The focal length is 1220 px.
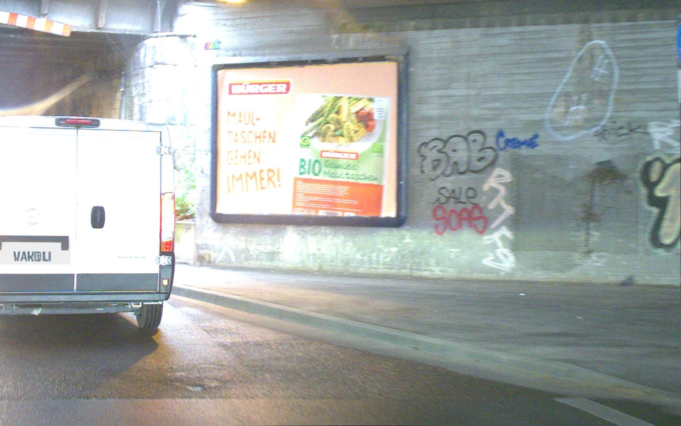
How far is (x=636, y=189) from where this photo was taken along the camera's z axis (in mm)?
18009

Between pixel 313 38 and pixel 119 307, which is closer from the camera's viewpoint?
pixel 119 307

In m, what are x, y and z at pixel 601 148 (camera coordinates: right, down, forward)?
(3.96, -0.89, 18.25)

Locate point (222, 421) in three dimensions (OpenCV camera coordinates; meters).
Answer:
(-0.78, 1.43, 8.24)

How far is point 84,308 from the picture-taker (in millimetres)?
11642

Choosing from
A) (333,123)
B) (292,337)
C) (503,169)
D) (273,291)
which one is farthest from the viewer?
(333,123)

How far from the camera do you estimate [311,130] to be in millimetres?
20687

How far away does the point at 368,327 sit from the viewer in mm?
12857

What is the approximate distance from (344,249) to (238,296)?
4.51m

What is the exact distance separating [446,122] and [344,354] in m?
8.56

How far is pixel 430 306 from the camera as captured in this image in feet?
48.8

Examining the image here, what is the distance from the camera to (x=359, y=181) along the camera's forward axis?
2028 cm

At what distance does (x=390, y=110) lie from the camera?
19942mm

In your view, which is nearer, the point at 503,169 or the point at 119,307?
the point at 119,307

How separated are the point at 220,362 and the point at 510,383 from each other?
8.74 feet

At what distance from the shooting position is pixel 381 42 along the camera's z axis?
2010cm

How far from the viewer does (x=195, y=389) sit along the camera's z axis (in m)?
9.50

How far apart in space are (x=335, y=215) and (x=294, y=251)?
3.50ft

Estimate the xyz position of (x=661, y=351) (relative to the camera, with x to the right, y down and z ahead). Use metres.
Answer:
(2.90, 1.27, 10.89)

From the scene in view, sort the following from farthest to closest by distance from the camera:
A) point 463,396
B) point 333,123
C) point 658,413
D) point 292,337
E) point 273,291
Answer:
point 333,123 → point 273,291 → point 292,337 → point 463,396 → point 658,413

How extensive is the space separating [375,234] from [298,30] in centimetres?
376

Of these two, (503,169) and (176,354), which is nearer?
(176,354)

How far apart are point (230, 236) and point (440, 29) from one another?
17.5ft
